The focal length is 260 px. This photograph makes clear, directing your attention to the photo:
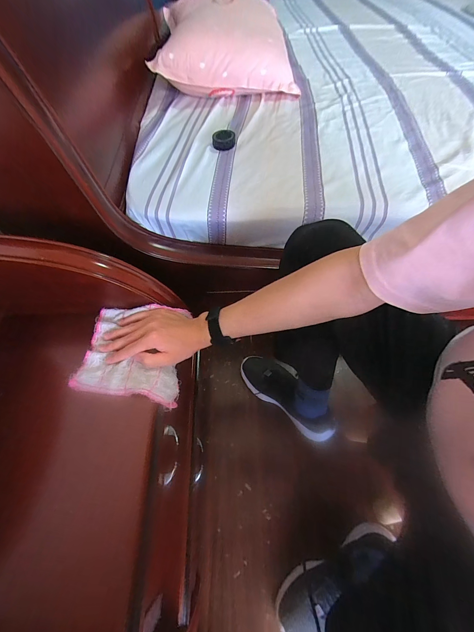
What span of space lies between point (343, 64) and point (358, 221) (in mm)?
738

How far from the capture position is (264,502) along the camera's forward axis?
0.632 meters

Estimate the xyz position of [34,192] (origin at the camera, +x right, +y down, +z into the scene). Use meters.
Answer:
(-0.360, -0.217, 0.438)

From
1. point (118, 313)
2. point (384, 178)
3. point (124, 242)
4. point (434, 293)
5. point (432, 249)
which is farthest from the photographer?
point (384, 178)

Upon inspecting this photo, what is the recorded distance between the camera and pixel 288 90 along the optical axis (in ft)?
2.677

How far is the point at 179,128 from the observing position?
2.494 ft

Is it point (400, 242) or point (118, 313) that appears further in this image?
point (118, 313)

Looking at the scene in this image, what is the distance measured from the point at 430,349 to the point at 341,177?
0.418 metres

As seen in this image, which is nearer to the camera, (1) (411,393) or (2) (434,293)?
(2) (434,293)

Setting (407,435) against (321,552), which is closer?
(407,435)

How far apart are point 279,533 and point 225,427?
262 millimetres

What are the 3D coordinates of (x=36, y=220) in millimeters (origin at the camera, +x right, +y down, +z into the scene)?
(-391, -184, 480)

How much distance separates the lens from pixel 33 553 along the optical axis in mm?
371

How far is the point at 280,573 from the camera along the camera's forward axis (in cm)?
56.5

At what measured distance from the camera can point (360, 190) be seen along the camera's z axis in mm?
598

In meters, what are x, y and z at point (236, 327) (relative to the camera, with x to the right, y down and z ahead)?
(-0.005, 0.018, 0.399)

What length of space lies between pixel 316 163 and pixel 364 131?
19.8cm

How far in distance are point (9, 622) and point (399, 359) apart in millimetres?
663

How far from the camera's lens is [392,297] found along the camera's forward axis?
0.952ft

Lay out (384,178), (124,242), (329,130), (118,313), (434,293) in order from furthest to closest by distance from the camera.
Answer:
1. (329,130)
2. (384,178)
3. (124,242)
4. (118,313)
5. (434,293)

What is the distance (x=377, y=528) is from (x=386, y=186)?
2.438 ft

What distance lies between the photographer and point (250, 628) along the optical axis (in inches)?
20.43

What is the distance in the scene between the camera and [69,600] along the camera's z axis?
1.127 ft
